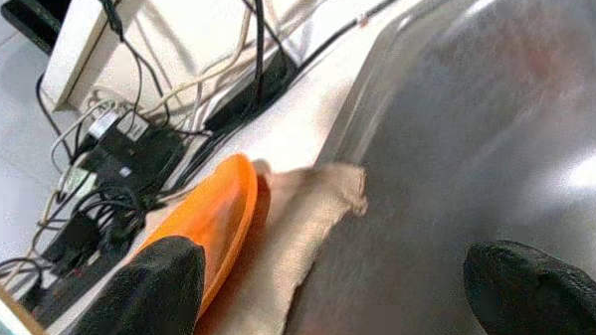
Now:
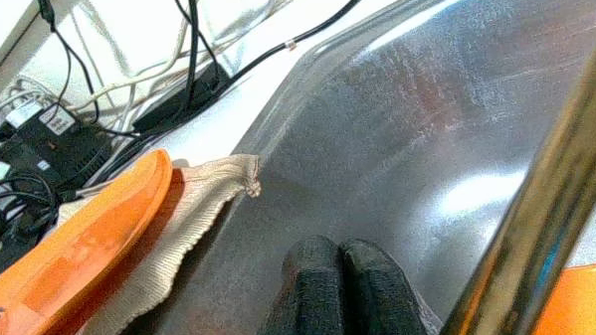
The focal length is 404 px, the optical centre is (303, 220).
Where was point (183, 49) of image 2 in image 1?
[247, 39]
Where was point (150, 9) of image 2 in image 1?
[211, 3]
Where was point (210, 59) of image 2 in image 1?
[275, 46]
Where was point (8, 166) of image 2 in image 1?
[95, 176]
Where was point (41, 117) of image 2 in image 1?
[118, 125]
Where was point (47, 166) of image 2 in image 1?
[128, 172]
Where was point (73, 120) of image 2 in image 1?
[147, 125]
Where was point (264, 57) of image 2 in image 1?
[333, 38]
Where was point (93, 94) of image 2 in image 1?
[162, 97]
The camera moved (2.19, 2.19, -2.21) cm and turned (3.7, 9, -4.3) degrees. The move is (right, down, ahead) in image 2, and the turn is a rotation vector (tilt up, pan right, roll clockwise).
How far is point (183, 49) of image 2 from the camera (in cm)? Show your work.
In image 1: (247, 39)
Lens distortion: small
Corrected for the turn = (247, 39) rotated by (-3.7, -9, 4.3) degrees = (196, 58)
Parallax in x = 196 - 183 = 13 px
Pixels from centre = 196 - 303 = -107 px
Depth = (focal length * move right - pixels from centre * move ahead) / parallax = (404 * 2.19 - (-107) * (-2.21)) / 13 = (884.76 - 236.47) / 13 = 648.29 / 13 = 49.9 cm
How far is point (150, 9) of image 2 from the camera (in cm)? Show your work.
In image 1: (211, 3)
Lens distortion: small
Corrected for the turn = (211, 3) rotated by (-3.7, -9, 4.3) degrees = (162, 18)
Parallax in x = 162 - 150 = 12 px
Pixels from centre = 162 - 303 = -141 px
Depth = (focal length * move right - pixels from centre * move ahead) / parallax = (404 * 2.19 - (-141) * (-2.21)) / 12 = (884.76 - 311.61) / 12 = 573.15 / 12 = 47.8 cm
